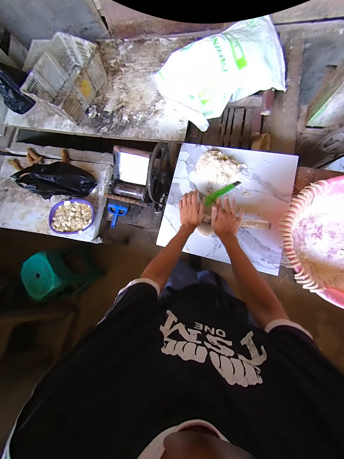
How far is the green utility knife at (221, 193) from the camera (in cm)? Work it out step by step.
Edge pixels: (204, 205), (239, 181)
Actual size parallel to the image plane ≈ 18.1 cm
Size in pixels = √((239 − 204)² + (205 − 181)²) = 42 px
Focal length ≈ 150 px
Depth = focal length × actual size / size in pixels = 150 × 18.1 / 42 = 64.6 cm
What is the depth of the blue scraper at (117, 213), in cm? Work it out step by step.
Edge pixels: (113, 203), (113, 228)
Actual size parallel to the image plane ≈ 15.4 cm
Size in pixels = 228 − 203 = 25 px
Depth = focal length × actual size / size in pixels = 150 × 15.4 / 25 = 92.4 cm
